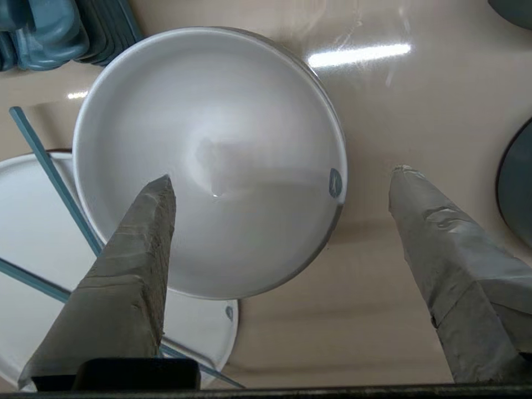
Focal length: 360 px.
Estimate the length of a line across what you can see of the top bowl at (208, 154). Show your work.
Real size ≈ 11.9 cm
Opposite edges: (101, 73), (325, 242)
Size in the image = √((325 - 101)² + (242 - 73)²) = 281 px
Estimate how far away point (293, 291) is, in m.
0.30
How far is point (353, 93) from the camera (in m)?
0.25
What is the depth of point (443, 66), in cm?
23.8
